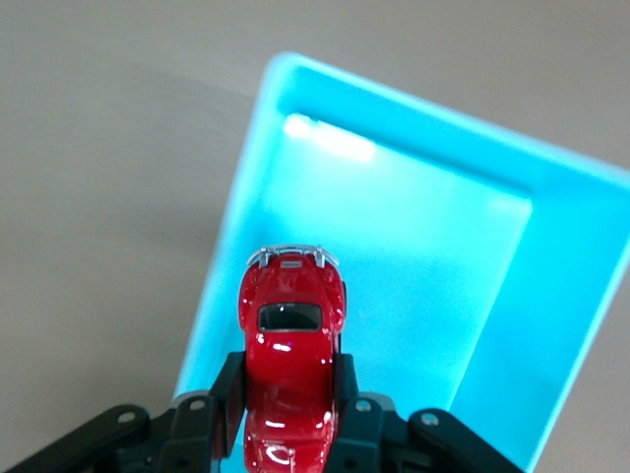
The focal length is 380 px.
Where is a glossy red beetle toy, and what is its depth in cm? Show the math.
Position in the image: (291, 301)
Edge pixels: (246, 359), (332, 359)
Size in the image = 332 - 246 = 86 px
True size ≈ 3.1 cm
Distance = focal length * true size / size in the image = 380 * 3.1 / 86 = 13.7 cm
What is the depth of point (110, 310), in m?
0.32
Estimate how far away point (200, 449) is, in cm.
9.1
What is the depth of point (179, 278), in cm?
32.2
